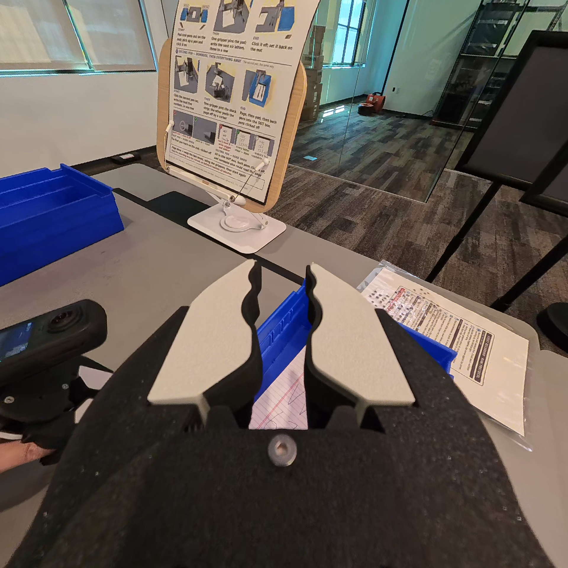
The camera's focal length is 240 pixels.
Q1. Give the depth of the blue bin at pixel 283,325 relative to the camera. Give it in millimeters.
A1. approximately 340 millimeters

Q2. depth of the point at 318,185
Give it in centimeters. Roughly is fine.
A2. approximately 259 centimeters

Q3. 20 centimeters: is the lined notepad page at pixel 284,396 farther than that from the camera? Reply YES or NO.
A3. YES

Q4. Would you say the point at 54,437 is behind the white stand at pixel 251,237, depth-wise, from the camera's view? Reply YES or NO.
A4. NO

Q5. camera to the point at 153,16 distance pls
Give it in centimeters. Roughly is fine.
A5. approximately 249 centimeters

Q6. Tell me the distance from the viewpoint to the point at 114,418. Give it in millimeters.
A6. approximately 57 millimeters

